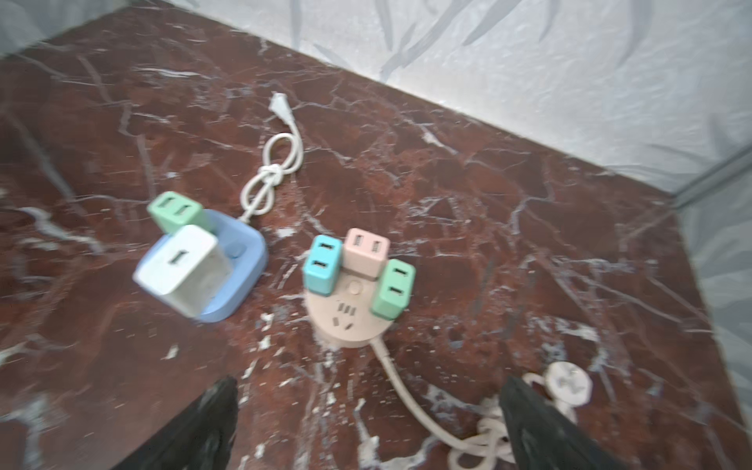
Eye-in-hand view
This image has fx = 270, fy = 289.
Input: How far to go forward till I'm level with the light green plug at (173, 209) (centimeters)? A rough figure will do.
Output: 17 centimeters or so.
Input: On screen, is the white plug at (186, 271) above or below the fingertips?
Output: In the photo, the white plug at (186, 271) is above the fingertips.
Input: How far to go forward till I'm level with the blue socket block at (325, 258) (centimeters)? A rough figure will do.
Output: 14 centimeters or so.
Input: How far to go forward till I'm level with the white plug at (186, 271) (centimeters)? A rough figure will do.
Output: 11 centimeters or so.
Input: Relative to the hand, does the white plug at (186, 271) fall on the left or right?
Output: Should be left.
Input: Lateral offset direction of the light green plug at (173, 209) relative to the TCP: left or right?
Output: That's left.
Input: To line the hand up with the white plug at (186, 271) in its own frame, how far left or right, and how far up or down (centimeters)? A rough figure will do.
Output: In the gripper's own frame, pointing the fingers straight at the white plug at (186, 271) calls for a shift of 14 centimeters left and 3 centimeters down.
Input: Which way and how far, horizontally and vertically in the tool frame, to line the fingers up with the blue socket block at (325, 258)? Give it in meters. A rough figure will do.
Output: The alignment correction needed for the blue socket block at (325, 258) in gripper coordinates is 0.03 meters left and 0.04 meters down.
